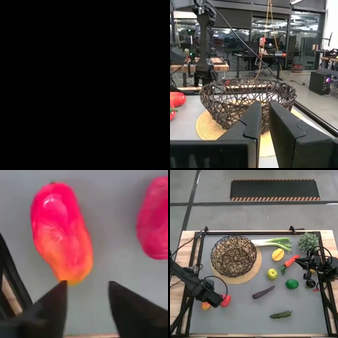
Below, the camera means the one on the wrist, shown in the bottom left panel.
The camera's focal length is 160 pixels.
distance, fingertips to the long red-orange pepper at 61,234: 58 millimeters
